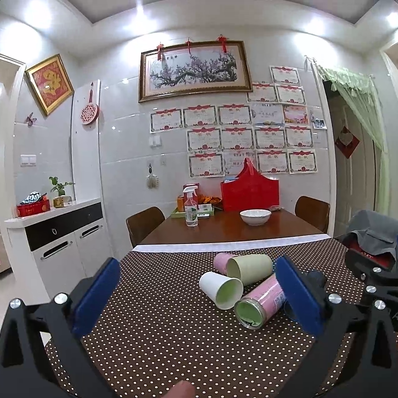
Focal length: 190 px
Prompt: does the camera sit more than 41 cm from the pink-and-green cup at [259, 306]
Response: no

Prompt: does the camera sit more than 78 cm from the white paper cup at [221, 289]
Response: no

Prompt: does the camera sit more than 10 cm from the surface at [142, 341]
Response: yes

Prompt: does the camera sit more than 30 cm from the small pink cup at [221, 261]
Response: yes

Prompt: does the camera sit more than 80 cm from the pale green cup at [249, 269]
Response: no

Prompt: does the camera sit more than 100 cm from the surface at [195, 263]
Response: no

